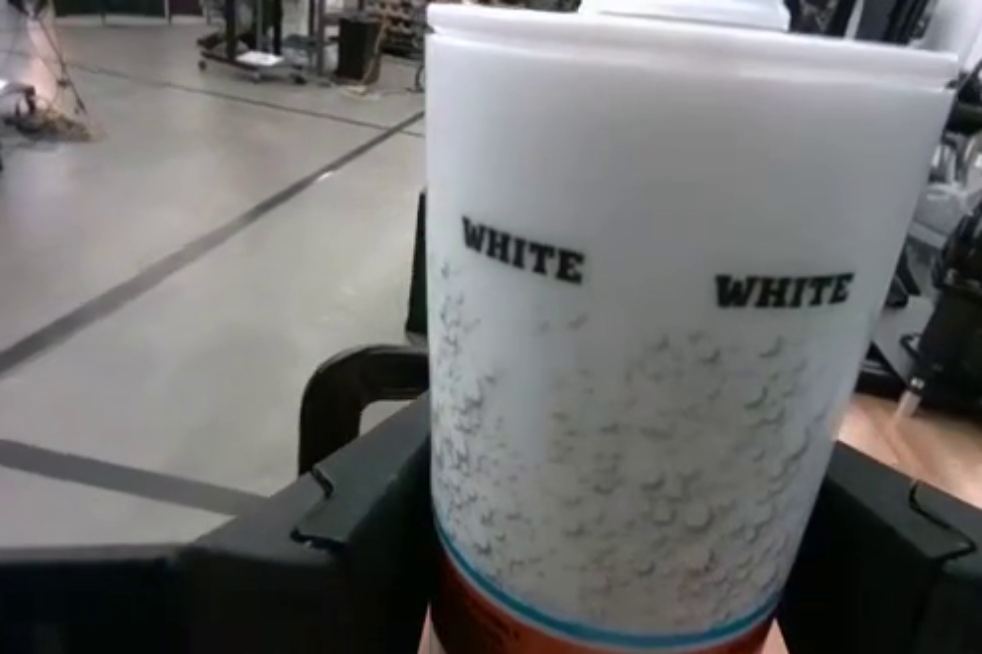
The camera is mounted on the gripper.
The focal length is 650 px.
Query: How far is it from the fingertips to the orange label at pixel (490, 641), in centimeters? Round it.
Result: The fingertips are 4 centimeters from the orange label at pixel (490, 641).
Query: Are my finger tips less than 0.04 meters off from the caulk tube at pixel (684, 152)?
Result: no
